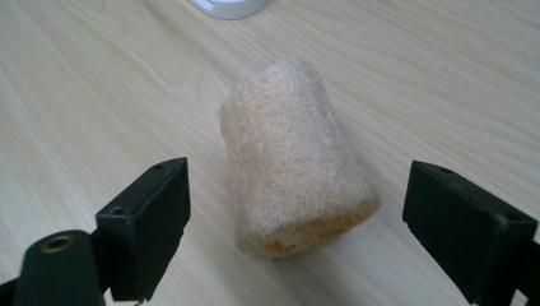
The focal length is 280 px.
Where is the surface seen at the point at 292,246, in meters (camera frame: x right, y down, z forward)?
(0.010, 0.043, 0.127)

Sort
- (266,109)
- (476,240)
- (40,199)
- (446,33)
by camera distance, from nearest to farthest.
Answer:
(476,240) < (266,109) < (40,199) < (446,33)

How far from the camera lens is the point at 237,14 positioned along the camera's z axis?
23.6 cm

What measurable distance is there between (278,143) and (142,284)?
0.067m

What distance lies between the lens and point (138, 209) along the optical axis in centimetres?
6.4

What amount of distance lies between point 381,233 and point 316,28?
0.562ft

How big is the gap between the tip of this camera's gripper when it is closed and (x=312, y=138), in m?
0.015

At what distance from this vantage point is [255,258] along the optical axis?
0.147 metres

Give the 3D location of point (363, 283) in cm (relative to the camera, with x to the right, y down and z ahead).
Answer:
(4.8, 6.7, 14.2)

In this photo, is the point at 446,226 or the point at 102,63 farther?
the point at 102,63

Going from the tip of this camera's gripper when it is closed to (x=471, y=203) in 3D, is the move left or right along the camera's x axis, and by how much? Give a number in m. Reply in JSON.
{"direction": "right", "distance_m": 0.041}

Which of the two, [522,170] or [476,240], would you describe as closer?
[476,240]

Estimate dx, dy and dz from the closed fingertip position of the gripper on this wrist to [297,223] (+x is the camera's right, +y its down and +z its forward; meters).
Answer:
(0.001, 0.019, -0.012)

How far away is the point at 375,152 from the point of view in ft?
0.583

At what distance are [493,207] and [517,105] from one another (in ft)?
0.611

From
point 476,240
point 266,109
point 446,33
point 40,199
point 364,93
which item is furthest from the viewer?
point 446,33

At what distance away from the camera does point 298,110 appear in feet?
0.379

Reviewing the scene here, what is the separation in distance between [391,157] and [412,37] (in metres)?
0.119

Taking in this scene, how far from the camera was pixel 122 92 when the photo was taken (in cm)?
19.9

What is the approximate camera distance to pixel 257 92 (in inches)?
4.84

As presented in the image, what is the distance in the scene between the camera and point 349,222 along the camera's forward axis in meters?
0.115

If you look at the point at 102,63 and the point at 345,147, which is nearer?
the point at 345,147

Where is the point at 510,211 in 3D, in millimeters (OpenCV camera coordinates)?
(56, 13, 64)

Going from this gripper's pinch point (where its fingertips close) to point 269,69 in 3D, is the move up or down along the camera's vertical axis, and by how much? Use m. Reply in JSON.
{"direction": "up", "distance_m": 0.045}

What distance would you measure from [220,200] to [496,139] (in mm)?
184

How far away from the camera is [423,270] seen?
0.474 feet

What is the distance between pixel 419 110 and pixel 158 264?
191mm
